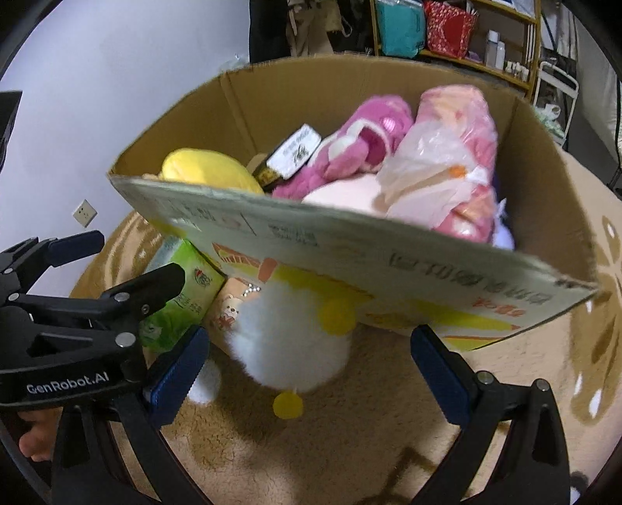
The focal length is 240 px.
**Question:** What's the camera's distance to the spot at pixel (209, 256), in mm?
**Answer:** It's about 146 mm away.

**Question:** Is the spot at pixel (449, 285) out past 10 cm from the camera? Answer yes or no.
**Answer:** no

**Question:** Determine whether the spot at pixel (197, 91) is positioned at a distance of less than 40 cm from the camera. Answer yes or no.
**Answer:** yes

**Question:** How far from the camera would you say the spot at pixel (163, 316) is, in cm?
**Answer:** Approximately 12.1 cm.

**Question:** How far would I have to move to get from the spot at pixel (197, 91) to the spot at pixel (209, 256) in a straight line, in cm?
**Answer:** Just about 13.9 cm.

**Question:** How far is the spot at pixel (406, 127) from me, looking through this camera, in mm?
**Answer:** 120 mm.

